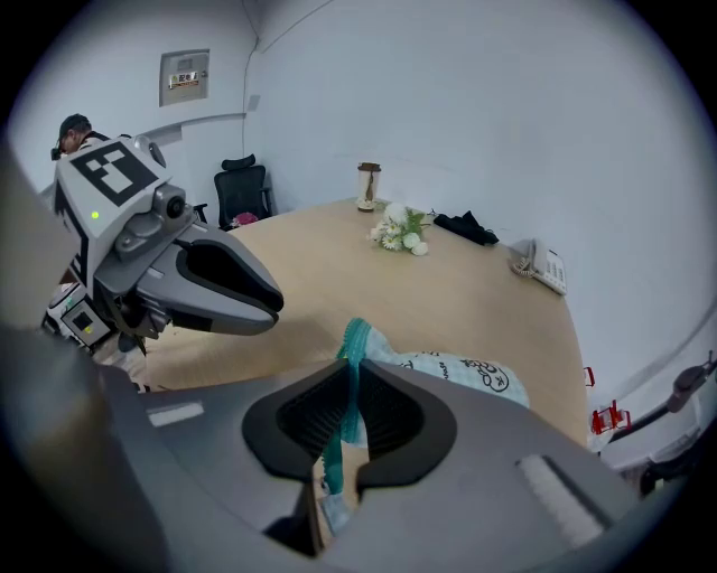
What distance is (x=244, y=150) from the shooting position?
1458mm

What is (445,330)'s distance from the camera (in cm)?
25.3

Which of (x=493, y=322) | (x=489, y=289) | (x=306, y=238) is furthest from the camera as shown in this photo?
(x=306, y=238)

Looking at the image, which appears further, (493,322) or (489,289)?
(489,289)

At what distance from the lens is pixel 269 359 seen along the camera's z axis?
19.7 centimetres

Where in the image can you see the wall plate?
[185, 69]

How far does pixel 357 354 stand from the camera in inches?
4.62

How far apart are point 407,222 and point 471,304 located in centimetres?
24.3

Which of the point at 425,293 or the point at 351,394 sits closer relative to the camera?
the point at 351,394

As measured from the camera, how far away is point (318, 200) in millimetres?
1181

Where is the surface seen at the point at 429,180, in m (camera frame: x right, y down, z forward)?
(0.323, -0.458, 0.662)

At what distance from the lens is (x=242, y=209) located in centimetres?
147.4

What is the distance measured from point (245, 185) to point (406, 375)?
207.8 cm

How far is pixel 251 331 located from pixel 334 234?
16.12 inches

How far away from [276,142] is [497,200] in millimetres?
1757

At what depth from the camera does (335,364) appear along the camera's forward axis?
0.328ft

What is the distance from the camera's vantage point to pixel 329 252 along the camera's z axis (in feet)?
1.332

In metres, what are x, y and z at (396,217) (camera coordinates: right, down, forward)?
(0.095, -0.162, 0.401)
